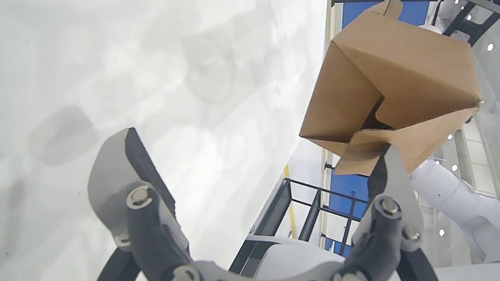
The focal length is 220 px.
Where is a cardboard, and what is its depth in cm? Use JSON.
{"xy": [423, 73], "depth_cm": 11.1}
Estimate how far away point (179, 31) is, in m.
0.18
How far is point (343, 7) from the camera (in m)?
2.62
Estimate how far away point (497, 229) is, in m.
0.44
